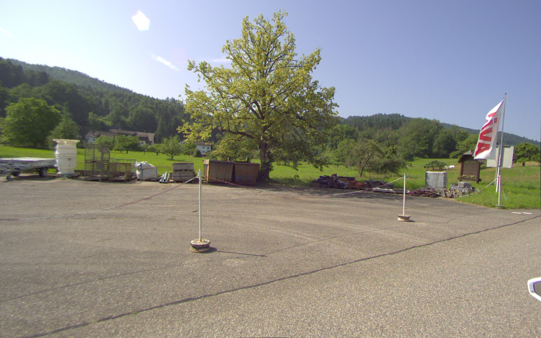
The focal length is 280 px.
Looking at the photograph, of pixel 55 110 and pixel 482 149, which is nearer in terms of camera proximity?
pixel 482 149

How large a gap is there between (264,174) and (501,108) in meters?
14.6

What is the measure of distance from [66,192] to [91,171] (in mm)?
5393

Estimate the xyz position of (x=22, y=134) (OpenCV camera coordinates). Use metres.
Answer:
(-62.36, -8.81, 69.26)

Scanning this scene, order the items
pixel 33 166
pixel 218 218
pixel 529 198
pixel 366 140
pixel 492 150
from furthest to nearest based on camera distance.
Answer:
1. pixel 366 140
2. pixel 492 150
3. pixel 33 166
4. pixel 529 198
5. pixel 218 218

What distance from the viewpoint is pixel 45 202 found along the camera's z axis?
26.7ft

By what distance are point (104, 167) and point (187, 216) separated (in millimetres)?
11137

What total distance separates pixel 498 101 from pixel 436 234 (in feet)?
47.3

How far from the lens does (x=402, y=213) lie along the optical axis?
8.22 m

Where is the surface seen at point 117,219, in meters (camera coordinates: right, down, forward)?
(-3.75, 1.12, 6.70)

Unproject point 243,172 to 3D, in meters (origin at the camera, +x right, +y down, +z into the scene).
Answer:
(-1.77, 0.08, 16.53)

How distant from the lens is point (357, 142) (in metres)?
47.8

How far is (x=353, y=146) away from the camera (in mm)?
46412

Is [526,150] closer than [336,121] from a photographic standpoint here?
No

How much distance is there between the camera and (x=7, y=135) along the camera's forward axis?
2639 inches

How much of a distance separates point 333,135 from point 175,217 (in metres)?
12.7

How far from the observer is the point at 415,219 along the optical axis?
26.3ft

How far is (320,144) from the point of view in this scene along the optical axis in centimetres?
1801

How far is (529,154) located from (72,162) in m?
94.1

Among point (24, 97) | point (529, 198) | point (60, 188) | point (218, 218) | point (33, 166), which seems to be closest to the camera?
point (218, 218)

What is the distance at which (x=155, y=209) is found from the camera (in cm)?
808

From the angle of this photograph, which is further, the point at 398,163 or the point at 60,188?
the point at 398,163

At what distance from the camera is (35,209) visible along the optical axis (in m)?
7.25
